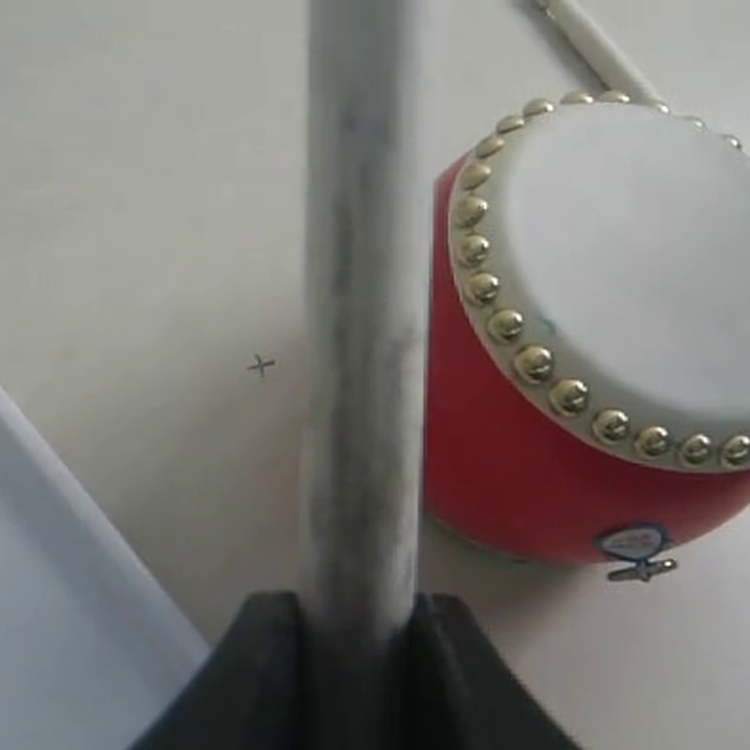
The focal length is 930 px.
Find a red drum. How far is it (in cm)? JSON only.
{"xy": [642, 331], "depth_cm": 24.2}
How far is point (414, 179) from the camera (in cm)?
9.8
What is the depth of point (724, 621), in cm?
33.3
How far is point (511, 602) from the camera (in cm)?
31.5
